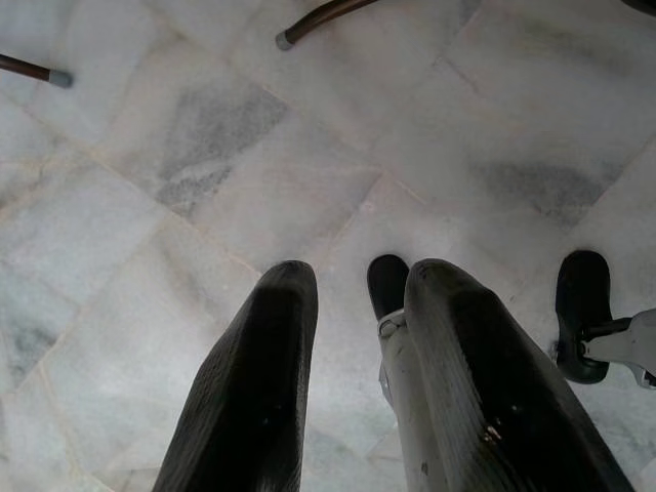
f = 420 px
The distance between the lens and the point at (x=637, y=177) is twenty-five inches.
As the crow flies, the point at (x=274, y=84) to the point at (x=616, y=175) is twenty-two inches.
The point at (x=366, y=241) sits twenty-six inches from the camera.
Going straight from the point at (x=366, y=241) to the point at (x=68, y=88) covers twenty-three inches.
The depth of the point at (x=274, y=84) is twenty-seven inches.
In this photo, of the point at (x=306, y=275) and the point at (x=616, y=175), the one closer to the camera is the point at (x=306, y=275).
